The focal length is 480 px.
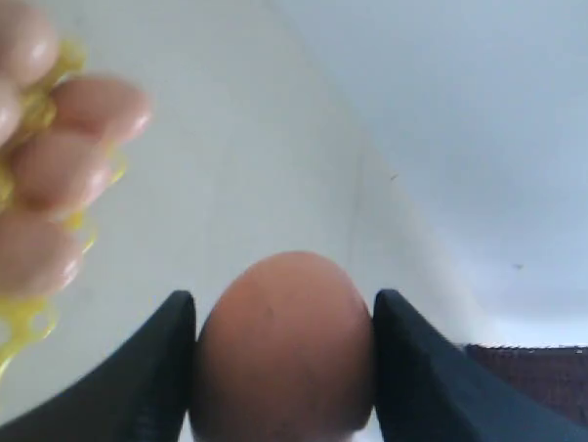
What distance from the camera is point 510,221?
807 millimetres

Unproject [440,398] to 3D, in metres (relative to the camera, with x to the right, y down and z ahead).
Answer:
(0.023, 0.027, 0.077)

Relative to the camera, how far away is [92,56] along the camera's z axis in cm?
31.4

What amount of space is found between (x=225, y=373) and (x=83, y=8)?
0.304 meters

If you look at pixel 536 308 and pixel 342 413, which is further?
pixel 536 308

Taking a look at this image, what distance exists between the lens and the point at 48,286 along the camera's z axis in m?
0.203

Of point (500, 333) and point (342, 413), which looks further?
point (500, 333)

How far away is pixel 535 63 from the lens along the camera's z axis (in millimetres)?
523

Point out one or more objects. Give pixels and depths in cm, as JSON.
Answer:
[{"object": "brown egg", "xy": [283, 353], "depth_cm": 9.6}]

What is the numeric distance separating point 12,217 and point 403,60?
0.473m

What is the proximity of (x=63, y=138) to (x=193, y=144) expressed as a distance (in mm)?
166

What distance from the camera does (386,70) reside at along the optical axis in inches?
22.97

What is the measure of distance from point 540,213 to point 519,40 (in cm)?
35.8

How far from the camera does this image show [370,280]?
647mm

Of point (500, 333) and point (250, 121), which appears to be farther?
point (500, 333)

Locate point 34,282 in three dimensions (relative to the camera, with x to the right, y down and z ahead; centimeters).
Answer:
(-10.6, 2.5, 19.9)

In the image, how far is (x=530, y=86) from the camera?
55.4 centimetres

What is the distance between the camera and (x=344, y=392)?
96 mm
